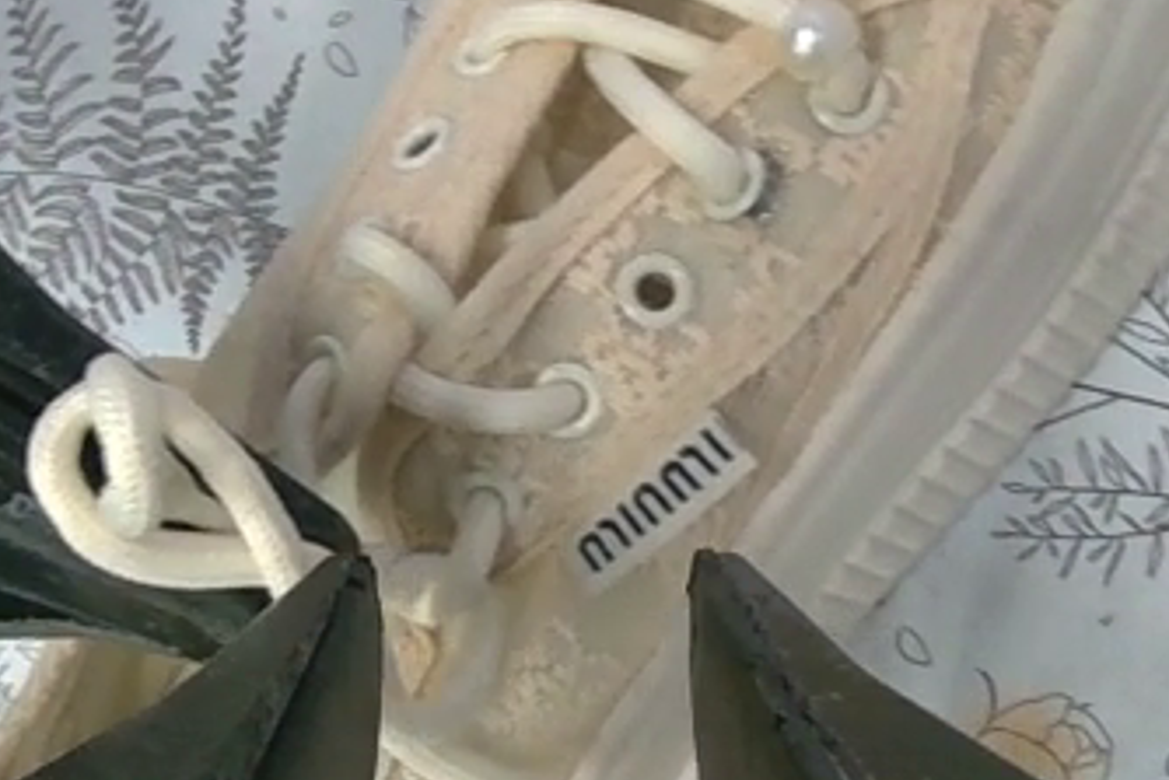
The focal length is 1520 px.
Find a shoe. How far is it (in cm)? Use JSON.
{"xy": [736, 243], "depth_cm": 17.3}
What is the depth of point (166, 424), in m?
0.144
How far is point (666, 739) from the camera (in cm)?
18.4
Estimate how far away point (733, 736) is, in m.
0.116
